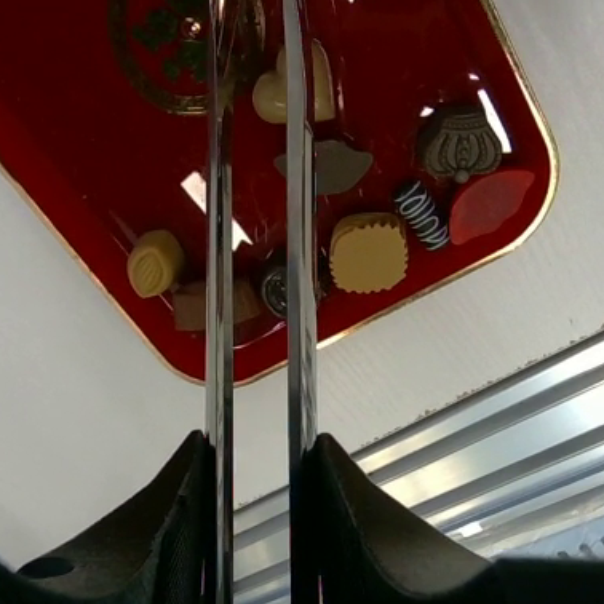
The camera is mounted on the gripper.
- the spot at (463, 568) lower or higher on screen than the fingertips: lower
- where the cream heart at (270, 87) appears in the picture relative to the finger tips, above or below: above
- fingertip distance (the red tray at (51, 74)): 0.167m
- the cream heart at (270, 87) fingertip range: 0.128m
